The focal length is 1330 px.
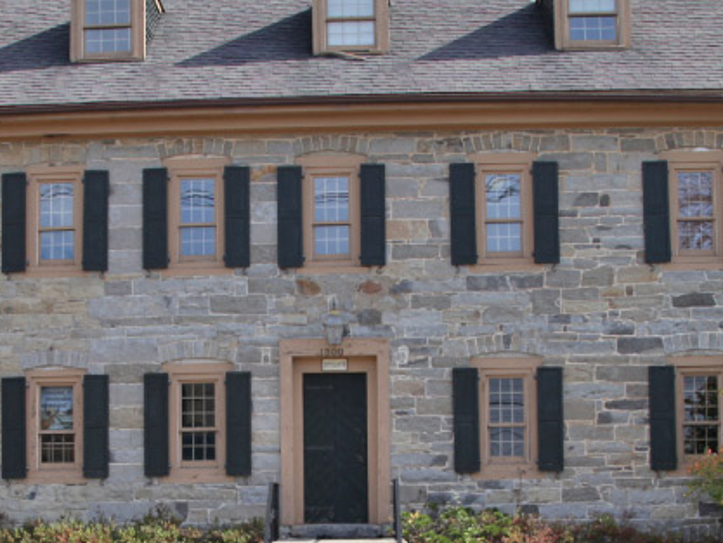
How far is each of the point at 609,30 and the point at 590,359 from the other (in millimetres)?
4457

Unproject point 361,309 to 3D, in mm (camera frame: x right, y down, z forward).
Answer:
(-8, 472, 16560)

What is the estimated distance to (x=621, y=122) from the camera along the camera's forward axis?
16952 mm

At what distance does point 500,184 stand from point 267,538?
212 inches

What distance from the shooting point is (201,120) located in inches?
653

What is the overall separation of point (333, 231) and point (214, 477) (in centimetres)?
341

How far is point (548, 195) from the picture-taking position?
55.0 feet

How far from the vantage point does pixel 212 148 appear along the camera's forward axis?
660 inches

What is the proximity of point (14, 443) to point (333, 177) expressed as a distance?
520 centimetres

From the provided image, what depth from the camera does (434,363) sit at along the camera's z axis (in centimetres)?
1658

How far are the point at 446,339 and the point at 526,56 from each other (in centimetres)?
388

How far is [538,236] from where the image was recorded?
16.7 metres

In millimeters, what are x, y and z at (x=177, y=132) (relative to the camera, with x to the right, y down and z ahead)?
(-2320, -1759, 16688)

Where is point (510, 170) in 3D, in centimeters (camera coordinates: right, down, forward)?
(183, -125, 1692)

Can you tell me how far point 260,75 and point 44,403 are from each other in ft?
16.4

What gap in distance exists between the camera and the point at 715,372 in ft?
55.2

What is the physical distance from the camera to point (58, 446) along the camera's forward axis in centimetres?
1645

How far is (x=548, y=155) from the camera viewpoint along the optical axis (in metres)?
16.9
